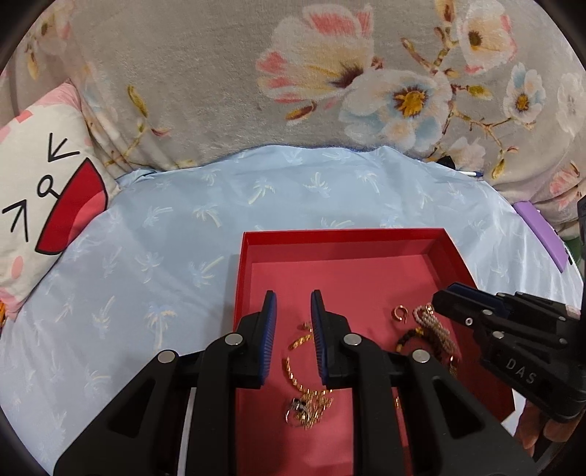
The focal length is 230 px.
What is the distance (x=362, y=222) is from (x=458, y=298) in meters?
0.19

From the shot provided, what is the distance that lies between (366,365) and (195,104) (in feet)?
1.32

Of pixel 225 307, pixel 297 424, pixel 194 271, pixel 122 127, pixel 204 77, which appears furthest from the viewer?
pixel 122 127

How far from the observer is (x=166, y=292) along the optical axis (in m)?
0.22

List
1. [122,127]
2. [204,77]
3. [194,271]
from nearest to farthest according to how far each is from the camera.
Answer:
1. [194,271]
2. [204,77]
3. [122,127]

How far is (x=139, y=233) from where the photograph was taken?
0.27 metres

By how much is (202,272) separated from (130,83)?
1.135 feet

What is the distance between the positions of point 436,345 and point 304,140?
1.256ft

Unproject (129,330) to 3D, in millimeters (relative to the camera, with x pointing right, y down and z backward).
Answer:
(-179, 101, -184)

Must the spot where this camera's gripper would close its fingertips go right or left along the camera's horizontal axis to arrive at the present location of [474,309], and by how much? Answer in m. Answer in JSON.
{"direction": "right", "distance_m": 0.118}

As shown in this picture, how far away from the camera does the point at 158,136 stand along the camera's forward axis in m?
0.34

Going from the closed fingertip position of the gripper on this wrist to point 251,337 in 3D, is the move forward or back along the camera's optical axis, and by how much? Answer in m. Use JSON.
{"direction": "back", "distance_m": 0.047}

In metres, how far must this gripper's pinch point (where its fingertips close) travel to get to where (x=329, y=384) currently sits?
0.07

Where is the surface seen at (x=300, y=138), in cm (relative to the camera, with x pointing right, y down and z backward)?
(1.4, -18.2, -38.7)

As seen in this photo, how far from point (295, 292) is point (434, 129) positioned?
1.352 feet

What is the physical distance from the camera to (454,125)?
33.1 cm

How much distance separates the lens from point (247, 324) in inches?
3.67

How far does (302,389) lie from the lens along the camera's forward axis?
159mm

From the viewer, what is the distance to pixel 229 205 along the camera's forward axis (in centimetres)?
30.8

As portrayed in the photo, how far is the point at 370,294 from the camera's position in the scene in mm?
231

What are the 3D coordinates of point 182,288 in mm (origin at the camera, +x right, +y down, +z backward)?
(-123, 56, -226)

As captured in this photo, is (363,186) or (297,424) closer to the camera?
(297,424)

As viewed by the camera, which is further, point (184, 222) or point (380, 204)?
point (380, 204)

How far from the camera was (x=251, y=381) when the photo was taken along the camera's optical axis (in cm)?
6.7

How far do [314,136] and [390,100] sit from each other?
0.16 m

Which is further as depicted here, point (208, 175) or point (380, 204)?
point (208, 175)

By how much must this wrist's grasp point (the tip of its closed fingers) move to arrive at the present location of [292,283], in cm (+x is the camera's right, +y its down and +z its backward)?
(-0.1, 1.4, -10.9)
